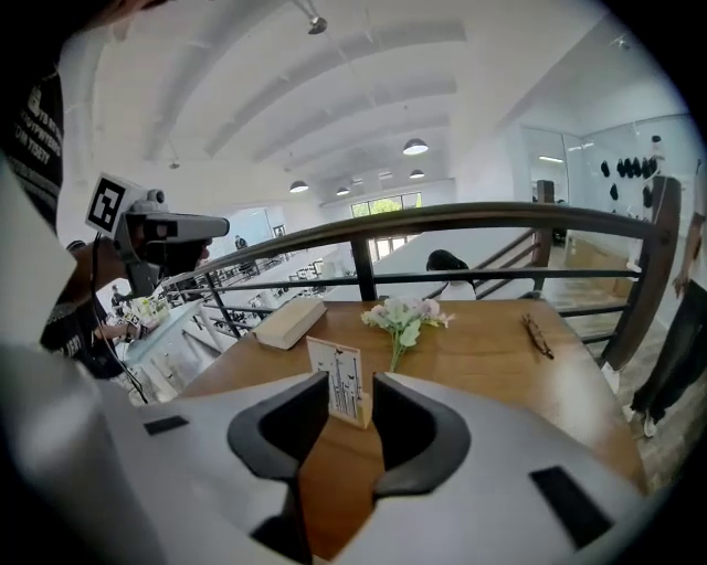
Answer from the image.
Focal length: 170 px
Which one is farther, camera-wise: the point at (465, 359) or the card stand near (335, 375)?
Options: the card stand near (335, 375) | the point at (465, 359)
the point at (465, 359)
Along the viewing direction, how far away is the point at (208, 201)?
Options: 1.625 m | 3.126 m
3.126 m
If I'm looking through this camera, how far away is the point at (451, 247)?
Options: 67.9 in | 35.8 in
67.9 in
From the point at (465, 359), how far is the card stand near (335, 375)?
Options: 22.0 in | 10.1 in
10.1 in
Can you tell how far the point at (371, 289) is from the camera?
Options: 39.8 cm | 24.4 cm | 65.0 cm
65.0 cm
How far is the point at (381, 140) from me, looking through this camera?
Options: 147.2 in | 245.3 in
147.2 in
